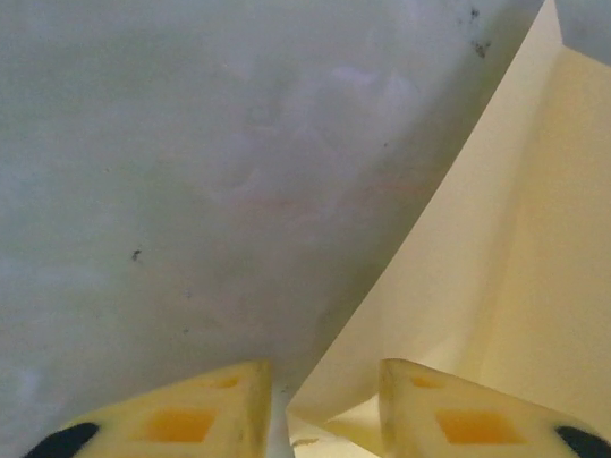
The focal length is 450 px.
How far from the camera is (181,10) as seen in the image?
0.069 metres

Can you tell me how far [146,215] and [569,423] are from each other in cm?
7.4

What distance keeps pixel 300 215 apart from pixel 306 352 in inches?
1.21

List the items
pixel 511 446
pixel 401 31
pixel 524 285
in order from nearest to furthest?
1. pixel 511 446
2. pixel 401 31
3. pixel 524 285

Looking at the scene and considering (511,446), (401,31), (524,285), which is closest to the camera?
(511,446)

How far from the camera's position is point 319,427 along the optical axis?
99mm

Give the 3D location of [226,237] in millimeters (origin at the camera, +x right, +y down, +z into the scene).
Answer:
(-15, 2, 83)

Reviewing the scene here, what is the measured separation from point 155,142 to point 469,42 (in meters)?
0.065

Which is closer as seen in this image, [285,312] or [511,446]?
[511,446]

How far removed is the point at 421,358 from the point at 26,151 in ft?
0.295

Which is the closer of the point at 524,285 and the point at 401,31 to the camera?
the point at 401,31

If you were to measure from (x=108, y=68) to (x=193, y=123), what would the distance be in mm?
15

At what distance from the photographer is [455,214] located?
0.319 ft

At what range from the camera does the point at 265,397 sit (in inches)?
3.54

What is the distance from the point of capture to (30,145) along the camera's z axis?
0.223 ft

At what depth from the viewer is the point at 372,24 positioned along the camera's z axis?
8.1 centimetres

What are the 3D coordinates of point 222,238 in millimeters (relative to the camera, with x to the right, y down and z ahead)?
(-15, 2, 83)

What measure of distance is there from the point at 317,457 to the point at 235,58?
87 millimetres

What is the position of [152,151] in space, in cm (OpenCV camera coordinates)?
(-2.5, -1.3, 7.4)

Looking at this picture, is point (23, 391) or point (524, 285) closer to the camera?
point (23, 391)

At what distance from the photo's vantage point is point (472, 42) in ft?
0.293

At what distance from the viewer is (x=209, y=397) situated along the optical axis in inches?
2.94

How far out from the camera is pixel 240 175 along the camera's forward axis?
8.1 centimetres
